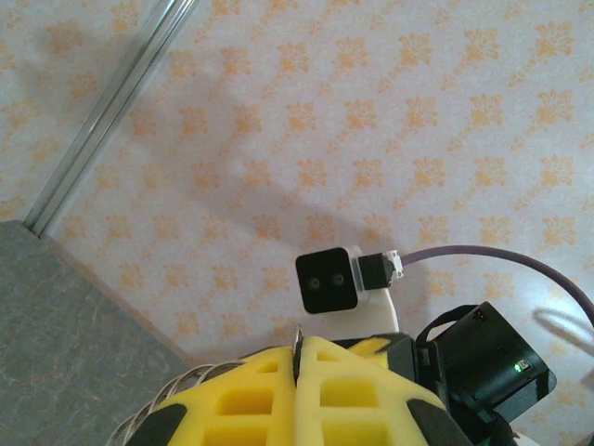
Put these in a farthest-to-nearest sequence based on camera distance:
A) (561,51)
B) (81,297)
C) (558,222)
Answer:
1. (81,297)
2. (558,222)
3. (561,51)

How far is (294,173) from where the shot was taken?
61.5 cm

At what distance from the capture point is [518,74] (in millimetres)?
538

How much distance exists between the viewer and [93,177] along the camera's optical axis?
2.202 feet

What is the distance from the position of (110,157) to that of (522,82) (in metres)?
0.690

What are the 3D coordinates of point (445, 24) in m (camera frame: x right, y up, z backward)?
(0.229, 0.298, -0.541)

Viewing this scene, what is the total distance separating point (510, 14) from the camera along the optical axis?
525 mm

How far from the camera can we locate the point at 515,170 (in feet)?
1.846

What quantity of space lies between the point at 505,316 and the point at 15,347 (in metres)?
0.733

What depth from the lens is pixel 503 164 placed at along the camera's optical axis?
56.4 centimetres

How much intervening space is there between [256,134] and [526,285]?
510mm

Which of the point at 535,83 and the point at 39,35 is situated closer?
the point at 39,35

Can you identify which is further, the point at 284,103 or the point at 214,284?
the point at 214,284

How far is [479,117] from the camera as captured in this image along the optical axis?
557mm

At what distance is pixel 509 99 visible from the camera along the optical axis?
546 millimetres

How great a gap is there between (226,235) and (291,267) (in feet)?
0.423

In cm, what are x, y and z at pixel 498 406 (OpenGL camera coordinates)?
(14.1, -12.4, -24.6)

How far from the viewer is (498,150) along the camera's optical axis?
0.561 meters

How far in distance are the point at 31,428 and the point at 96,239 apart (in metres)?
0.353

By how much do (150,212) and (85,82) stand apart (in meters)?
0.233

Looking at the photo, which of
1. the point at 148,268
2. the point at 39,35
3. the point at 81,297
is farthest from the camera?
the point at 148,268

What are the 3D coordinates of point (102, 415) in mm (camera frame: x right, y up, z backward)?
(-254, -256, -483)

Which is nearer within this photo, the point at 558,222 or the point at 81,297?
the point at 558,222
